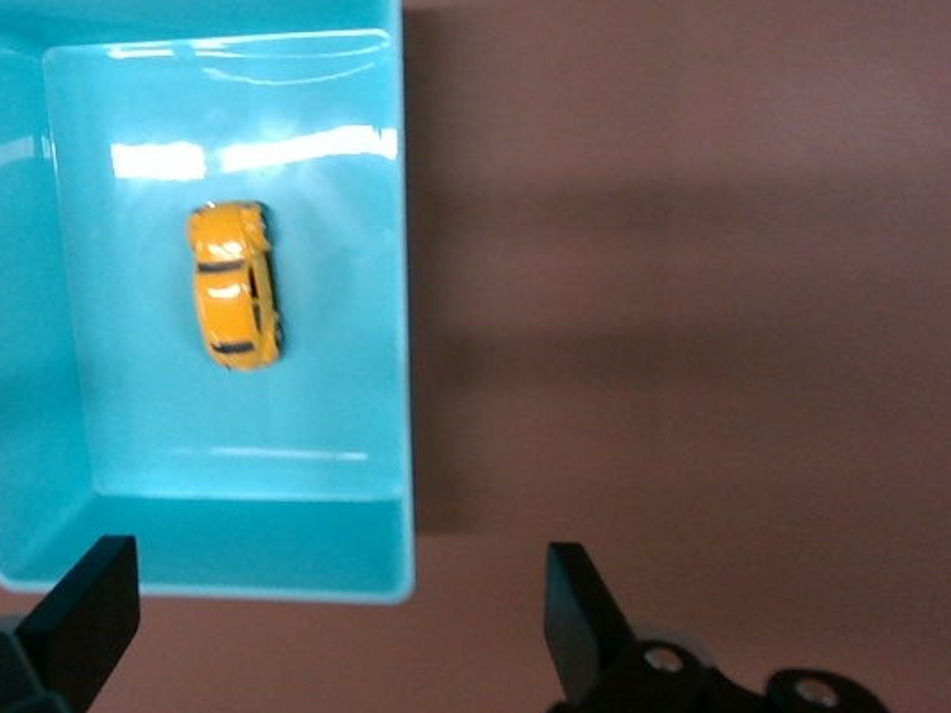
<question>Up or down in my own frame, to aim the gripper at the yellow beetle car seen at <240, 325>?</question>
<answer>up</answer>
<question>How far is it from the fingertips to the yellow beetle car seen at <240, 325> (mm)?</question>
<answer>279</answer>
